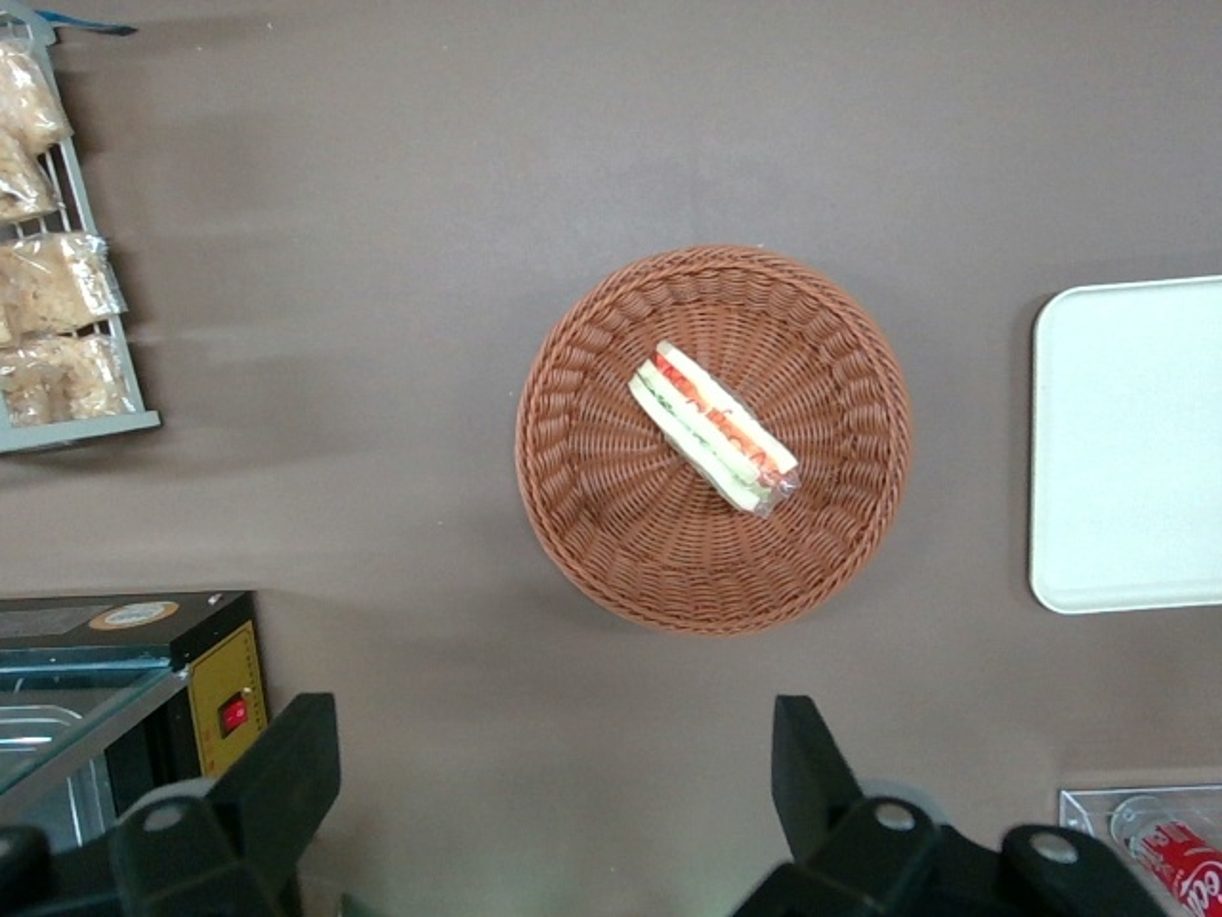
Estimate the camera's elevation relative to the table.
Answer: 59.9 cm
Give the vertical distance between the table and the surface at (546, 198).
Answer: 0.0 cm
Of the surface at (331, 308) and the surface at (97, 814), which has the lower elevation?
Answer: the surface at (331, 308)
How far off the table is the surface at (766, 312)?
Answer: 1.5 cm
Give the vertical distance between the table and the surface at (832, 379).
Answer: 1.7 cm
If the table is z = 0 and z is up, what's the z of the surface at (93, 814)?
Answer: 13.4 cm
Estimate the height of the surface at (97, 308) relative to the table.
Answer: 3.7 cm
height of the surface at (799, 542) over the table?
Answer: 1.9 cm
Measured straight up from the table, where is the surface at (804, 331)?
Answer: 2.0 cm
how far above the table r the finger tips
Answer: 44.7 cm
